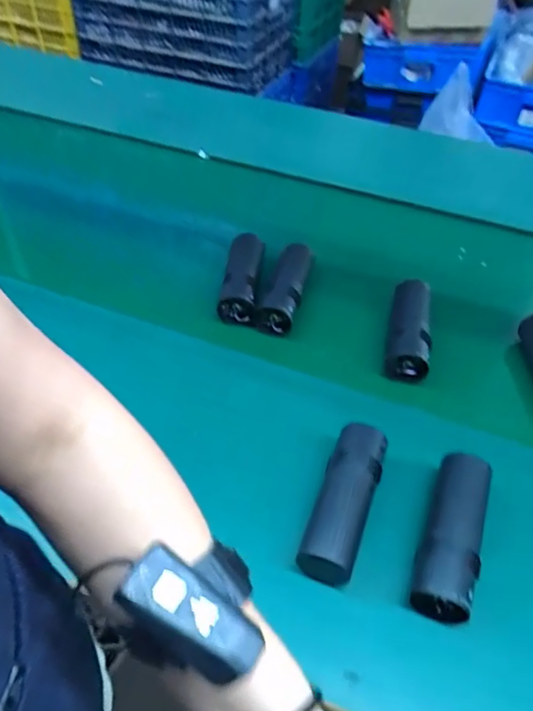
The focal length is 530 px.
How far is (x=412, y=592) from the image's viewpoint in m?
0.485

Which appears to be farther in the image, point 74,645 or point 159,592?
point 74,645

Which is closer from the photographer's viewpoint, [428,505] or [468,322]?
[428,505]

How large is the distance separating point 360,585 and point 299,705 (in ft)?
0.801

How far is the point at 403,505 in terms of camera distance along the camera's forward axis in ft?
1.829

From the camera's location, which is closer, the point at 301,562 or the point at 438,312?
the point at 301,562

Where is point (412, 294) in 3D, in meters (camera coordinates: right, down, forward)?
(0.210, -0.088, 0.764)

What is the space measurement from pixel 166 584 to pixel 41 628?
0.384 feet

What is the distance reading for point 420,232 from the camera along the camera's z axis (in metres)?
1.031

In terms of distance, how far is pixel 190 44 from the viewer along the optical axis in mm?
1715

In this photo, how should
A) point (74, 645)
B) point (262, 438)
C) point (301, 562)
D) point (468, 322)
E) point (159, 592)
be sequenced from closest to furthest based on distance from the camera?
point (159, 592), point (74, 645), point (301, 562), point (262, 438), point (468, 322)

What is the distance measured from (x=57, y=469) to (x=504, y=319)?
69.5cm

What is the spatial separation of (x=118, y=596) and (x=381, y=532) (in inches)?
13.85

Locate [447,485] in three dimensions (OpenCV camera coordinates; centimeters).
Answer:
(18.9, 13.6, 55.5)

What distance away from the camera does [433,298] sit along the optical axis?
2.559 ft

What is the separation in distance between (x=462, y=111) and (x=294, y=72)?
0.618 m

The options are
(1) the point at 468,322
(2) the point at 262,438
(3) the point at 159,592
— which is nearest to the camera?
(3) the point at 159,592

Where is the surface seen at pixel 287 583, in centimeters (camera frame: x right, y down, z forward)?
(2.1, 22.7, 52.7)

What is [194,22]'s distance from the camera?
5.564 feet

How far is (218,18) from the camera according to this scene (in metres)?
1.647

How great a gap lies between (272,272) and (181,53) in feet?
4.290

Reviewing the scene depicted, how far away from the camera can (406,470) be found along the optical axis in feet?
2.028

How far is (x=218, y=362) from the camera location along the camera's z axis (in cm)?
72.8
